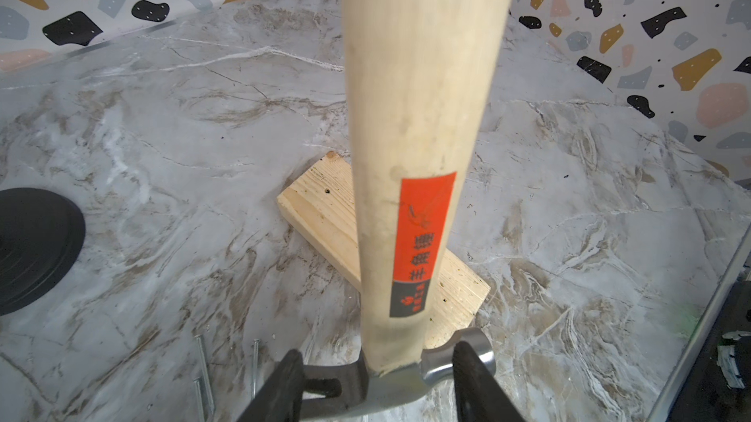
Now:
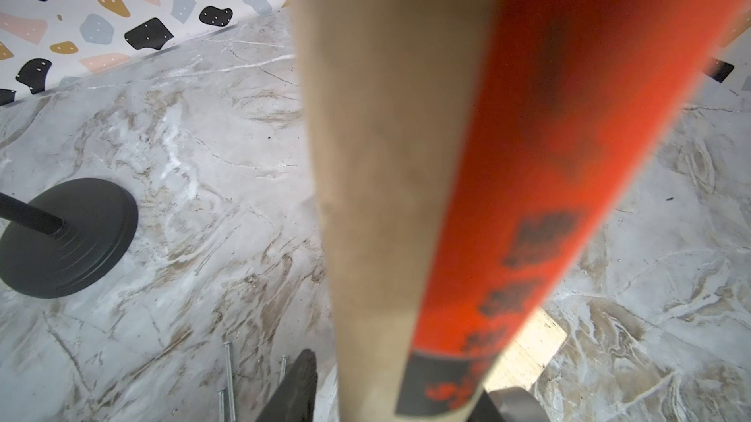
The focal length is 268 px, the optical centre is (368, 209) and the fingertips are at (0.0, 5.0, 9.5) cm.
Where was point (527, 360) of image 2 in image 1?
[462, 311]
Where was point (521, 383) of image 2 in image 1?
[457, 329]
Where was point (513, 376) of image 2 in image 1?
[451, 324]
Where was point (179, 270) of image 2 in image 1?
[138, 273]
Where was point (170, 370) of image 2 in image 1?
[141, 370]
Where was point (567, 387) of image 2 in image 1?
[495, 331]
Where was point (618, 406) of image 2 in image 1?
[532, 339]
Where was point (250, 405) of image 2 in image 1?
[227, 388]
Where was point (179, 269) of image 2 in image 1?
[139, 273]
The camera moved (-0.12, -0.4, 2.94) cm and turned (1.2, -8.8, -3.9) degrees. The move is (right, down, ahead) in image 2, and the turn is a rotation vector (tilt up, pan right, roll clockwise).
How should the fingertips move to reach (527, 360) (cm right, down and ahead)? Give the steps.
Same point in image 1: (462, 311)
Lens distortion: small
With the camera's turn undone = (462, 311) rotated by (-1.2, 8.8, 3.9) degrees = (504, 333)
Shift in y = 333 − 360 = -27 px
Pixels from centre = 333 − 209 = 124 px
Depth = (focal length × move down − pixels from centre × move ahead) / shift = (268 × (-0.4) − 124 × 2.94) / (-27) = (-107.2 − 364.56) / (-27) = -471.76 / (-27) = 17.5 cm
Right of the camera ≈ 10.4 cm
Down from the camera ≈ 9.2 cm
From the fingertips = (right, down, depth) − fingertips = (10.4, 9.2, 17.5) − (0.0, 5.0, 9.5) = (10.4, 4.2, 8.0) cm
Would the fingertips close on that exact spot? no
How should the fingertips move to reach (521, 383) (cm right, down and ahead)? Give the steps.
Same point in image 1: (457, 329)
Lens distortion: small
With the camera's turn undone = (457, 329) rotated by (-1.2, 8.8, 3.9) degrees = (497, 352)
Shift in y = 352 − 383 = -31 px
Pixels from centre = 352 − 209 = 143 px
Depth = (focal length × move down − pixels from centre × move ahead) / shift = (268 × (-0.4) − 143 × 2.94) / (-31) = (-107.2 − 420.42) / (-31) = -527.62 / (-31) = 17.0 cm
Right of the camera ≈ 9.8 cm
Down from the camera ≈ 10.3 cm
From the fingertips = (right, down, depth) − fingertips = (9.8, 10.3, 17.0) − (0.0, 5.0, 9.5) = (9.8, 5.3, 7.5) cm
Would the fingertips close on that exact spot? no
